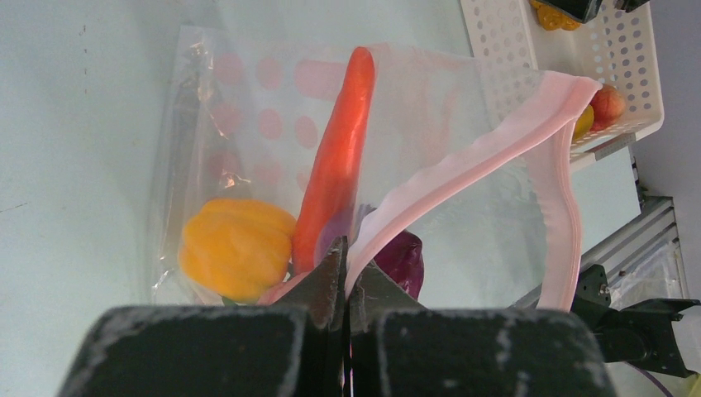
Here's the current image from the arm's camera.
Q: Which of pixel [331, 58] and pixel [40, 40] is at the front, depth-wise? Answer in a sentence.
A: It's pixel [40, 40].
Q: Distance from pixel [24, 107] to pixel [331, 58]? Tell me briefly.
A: roughly 24.5 centimetres
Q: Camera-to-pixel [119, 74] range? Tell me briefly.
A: Somewhere near 27.6 centimetres.
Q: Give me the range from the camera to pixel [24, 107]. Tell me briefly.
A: Looks like 25.3 centimetres.
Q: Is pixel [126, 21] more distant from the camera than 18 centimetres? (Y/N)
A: Y.
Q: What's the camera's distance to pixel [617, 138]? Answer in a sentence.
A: Pixel [617, 138] sits about 44.1 centimetres away.
